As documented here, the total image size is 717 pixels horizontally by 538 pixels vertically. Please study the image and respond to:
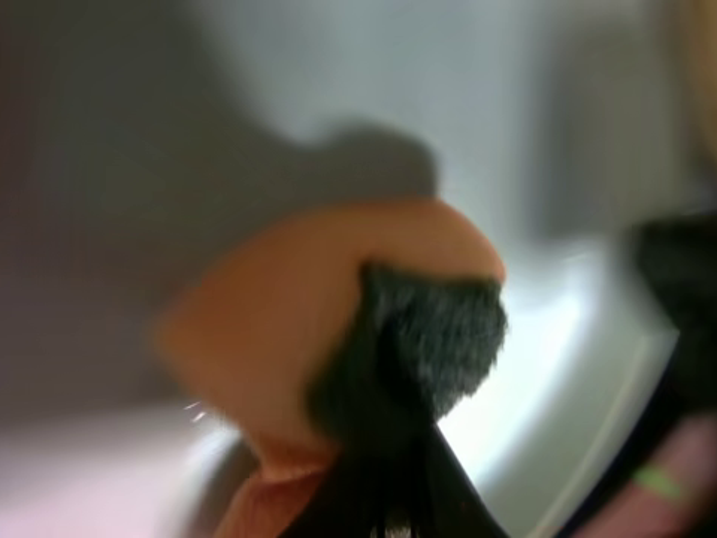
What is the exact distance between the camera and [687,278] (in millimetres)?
92

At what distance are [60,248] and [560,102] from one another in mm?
95

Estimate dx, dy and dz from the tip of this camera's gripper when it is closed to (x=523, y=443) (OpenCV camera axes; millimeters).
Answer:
(39, 15, 37)

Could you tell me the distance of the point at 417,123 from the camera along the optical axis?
0.089 metres

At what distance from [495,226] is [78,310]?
0.080m

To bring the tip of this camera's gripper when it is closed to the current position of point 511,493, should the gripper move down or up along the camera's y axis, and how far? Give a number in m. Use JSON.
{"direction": "down", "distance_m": 0.030}

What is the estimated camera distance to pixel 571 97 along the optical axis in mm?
99

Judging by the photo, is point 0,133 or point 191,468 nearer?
point 0,133

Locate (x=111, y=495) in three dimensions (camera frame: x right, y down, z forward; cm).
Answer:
(-4.5, 4.2, 9.2)

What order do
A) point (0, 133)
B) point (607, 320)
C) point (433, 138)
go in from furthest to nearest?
1. point (607, 320)
2. point (433, 138)
3. point (0, 133)

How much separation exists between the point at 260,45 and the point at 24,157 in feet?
0.119

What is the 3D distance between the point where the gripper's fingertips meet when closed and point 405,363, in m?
0.021

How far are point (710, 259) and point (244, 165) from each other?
86 mm

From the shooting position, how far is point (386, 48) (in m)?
0.082

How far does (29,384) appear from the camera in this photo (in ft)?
0.261

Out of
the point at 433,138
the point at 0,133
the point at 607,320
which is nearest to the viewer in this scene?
the point at 0,133

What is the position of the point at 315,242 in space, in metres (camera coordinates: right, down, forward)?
(-0.007, -0.005, 0.086)

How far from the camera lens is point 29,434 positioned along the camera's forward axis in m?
0.082

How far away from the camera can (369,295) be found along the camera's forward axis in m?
0.081

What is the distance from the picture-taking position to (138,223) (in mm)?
76

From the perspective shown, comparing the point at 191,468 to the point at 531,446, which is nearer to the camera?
the point at 191,468

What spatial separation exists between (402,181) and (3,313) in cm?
6.7

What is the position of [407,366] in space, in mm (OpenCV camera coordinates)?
(9, 17, 83)

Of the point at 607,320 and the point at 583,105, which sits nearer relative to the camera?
the point at 583,105

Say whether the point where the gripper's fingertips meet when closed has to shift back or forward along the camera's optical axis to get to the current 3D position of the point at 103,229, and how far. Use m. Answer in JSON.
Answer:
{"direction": "back", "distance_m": 0.020}

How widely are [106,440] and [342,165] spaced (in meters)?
0.063

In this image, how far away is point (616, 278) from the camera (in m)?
0.118
